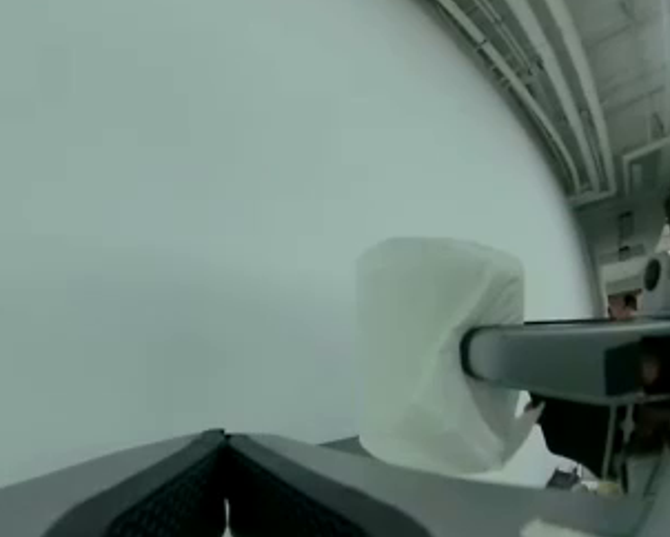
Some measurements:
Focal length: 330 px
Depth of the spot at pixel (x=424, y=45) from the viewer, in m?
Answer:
1.026 metres.
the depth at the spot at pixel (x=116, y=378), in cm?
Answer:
20.9 centimetres.
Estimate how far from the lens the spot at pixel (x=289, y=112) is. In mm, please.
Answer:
431 millimetres.
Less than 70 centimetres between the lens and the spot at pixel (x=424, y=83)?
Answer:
No.
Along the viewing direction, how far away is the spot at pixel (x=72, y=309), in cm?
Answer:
19.3 centimetres.
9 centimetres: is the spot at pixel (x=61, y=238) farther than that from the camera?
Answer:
Yes.
